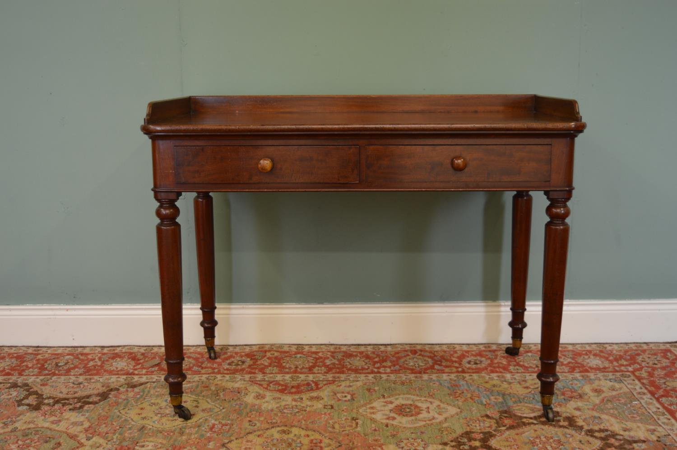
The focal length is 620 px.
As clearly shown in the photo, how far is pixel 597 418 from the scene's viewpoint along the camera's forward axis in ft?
6.86

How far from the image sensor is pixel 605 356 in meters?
2.58

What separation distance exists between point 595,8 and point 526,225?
3.03ft

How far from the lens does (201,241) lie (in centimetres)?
248

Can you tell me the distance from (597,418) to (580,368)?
41cm

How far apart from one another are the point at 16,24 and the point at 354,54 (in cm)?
138

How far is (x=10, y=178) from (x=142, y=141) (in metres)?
0.59

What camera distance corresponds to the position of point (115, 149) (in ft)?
8.55

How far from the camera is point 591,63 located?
8.38 feet

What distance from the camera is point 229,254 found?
2.69 metres

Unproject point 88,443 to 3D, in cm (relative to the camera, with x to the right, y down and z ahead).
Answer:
(-78, 69, 195)

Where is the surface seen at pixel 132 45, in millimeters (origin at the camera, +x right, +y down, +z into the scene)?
(-839, -732, 2531)

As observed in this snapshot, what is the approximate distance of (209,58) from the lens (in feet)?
8.32

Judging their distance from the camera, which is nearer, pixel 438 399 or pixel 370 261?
pixel 438 399

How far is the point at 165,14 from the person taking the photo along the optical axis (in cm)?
251

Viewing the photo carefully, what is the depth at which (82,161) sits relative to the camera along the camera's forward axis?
8.59 ft

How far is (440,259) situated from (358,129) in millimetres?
977

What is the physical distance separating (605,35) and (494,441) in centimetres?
167

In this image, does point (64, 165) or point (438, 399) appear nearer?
point (438, 399)

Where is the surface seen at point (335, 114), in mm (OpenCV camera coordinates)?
(-13, -430, 2424)
